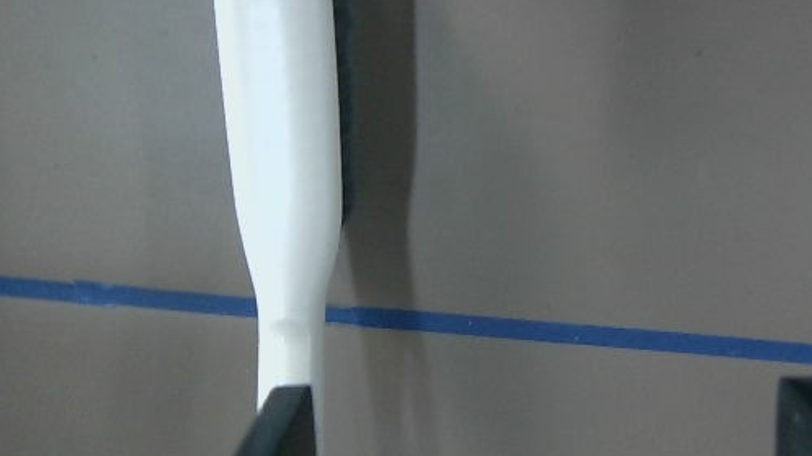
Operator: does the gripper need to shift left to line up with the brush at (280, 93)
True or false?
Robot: true
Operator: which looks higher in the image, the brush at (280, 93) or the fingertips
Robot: the brush at (280, 93)
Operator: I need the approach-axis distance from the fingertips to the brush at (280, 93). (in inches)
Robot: 3.8
